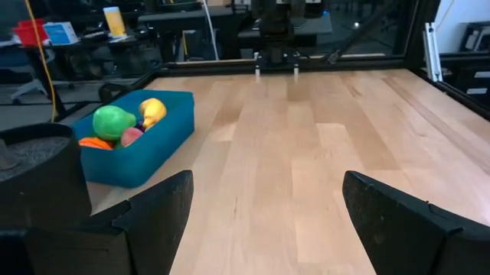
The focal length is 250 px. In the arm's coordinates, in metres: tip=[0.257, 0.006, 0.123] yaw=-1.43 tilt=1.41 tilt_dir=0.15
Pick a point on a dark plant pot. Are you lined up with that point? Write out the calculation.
Dark plant pot: at (44, 201)
Going straight down, the gripper lands: below the image
Offset right in the image: about -0.213 m
Offset up in the image: about 0.093 m
Image right, in the arm's axes = (cos(yaw), sin(yaw)) = (cos(-1.43), sin(-1.43)) = (0.140, -0.990)
Image up, in the arm's axes = (-sin(yaw), cos(yaw)) = (0.990, 0.140)
Move = offset right * image right + offset up * image up = -0.213 * (0.140, -0.990) + 0.093 * (0.990, 0.140) = (0.062, 0.224) m
Target = tip + move = (0.257, 0.006) + (0.062, 0.224) = (0.319, 0.230) m
Length of the move = sqrt(0.062^2 + 0.224^2) = 0.232 m
Lined up (within 0.02 m)? 0.232 >= 0.02, so no
